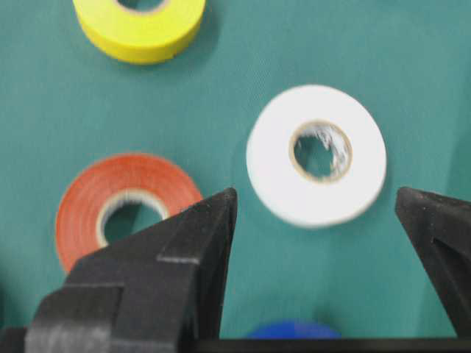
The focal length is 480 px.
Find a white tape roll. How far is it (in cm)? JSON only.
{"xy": [319, 112], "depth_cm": 26.8}
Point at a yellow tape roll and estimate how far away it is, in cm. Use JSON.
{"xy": [136, 37], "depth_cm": 26.3}
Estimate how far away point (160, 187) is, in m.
0.246
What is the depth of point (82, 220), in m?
0.236
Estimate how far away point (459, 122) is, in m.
0.304
